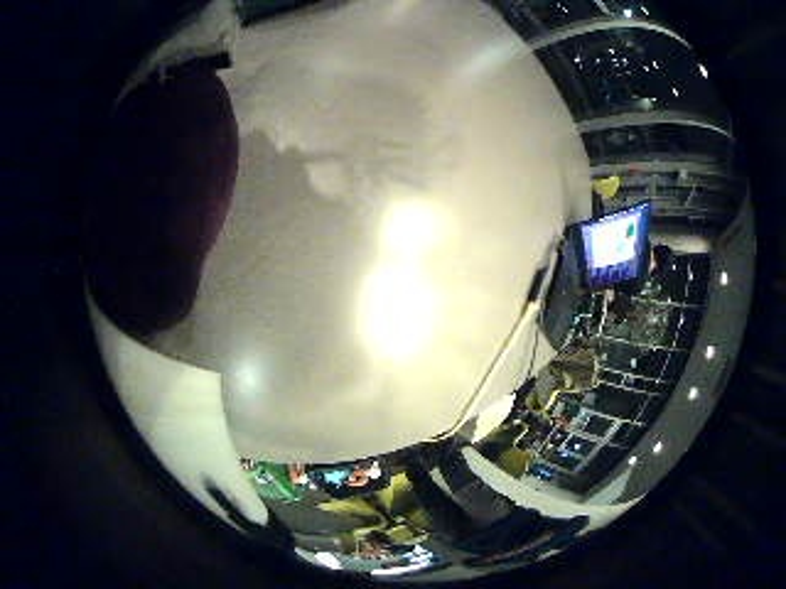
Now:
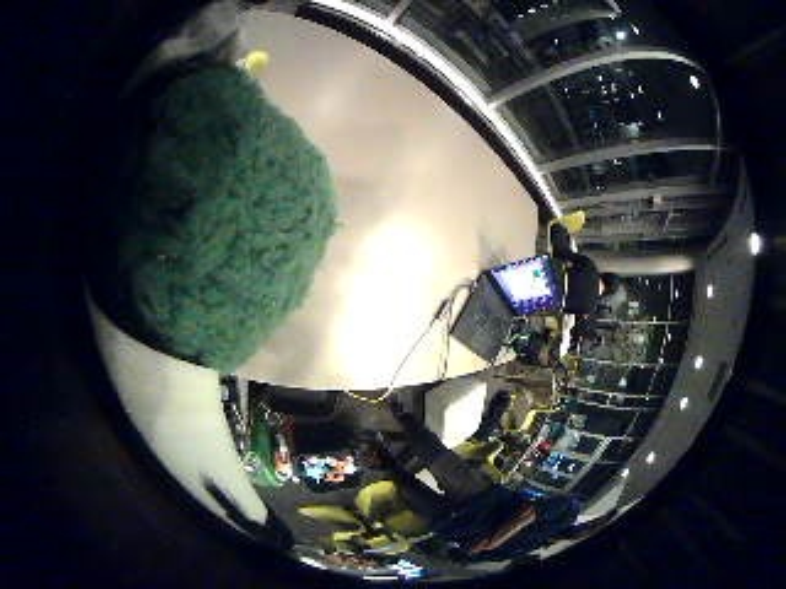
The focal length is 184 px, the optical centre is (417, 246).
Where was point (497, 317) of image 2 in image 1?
[574, 292]
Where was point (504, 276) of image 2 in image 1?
[592, 233]
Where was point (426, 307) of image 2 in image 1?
[520, 282]
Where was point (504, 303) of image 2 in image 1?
[580, 272]
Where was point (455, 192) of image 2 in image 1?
[532, 103]
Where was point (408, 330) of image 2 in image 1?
[496, 327]
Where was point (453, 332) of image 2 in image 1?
[544, 319]
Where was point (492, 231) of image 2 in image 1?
[568, 173]
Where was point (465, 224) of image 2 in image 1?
[549, 151]
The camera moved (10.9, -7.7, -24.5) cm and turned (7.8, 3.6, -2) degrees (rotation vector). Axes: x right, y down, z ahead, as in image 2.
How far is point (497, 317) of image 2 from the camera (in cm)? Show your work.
In image 1: (574, 292)
Lens distortion: too large to triangulate
Estimated depth ≈ 68.3 cm
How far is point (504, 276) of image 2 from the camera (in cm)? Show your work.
In image 1: (592, 233)
Lens distortion: too large to triangulate
Estimated depth ≈ 60.9 cm
